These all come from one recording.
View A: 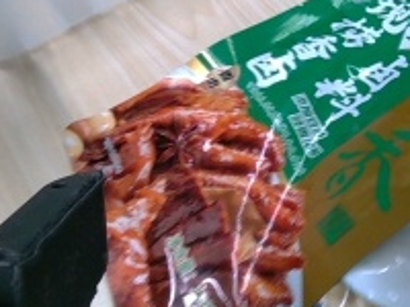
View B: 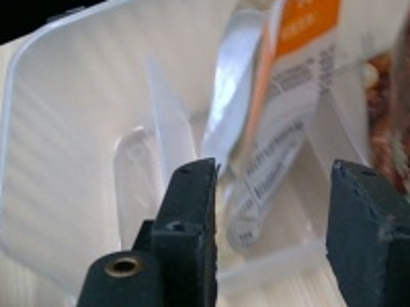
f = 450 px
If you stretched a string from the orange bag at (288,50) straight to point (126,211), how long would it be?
15.1 centimetres

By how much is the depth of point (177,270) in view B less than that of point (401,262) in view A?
8.3 centimetres

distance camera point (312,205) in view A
19.0 centimetres

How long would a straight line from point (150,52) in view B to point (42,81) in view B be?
6.1 centimetres

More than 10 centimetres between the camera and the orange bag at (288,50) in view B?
Yes

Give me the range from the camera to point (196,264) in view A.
19.1 centimetres

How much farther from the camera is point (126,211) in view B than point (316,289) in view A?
11.1 centimetres

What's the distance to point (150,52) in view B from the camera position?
26.0 centimetres

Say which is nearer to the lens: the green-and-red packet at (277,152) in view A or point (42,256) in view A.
Point (42,256) in view A

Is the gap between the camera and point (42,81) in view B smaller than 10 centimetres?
No

